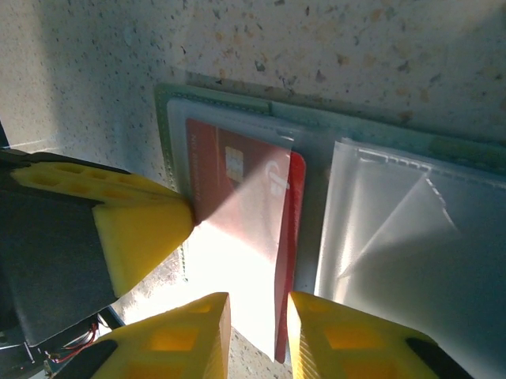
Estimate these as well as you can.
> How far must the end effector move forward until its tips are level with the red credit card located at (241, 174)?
0.028 metres
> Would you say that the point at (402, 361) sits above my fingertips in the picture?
no
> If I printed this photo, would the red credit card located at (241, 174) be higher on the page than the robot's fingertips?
yes
